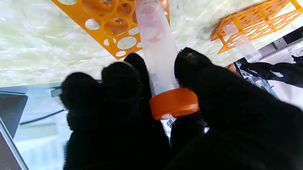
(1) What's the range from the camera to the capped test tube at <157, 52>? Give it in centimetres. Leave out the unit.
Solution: 11.3
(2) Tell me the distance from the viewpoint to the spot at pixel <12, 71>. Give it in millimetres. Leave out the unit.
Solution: 236
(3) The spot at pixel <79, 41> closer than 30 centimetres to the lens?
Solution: Yep
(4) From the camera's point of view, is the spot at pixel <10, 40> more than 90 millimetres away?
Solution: Yep
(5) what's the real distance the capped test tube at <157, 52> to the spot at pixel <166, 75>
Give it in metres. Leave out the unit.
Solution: 0.023
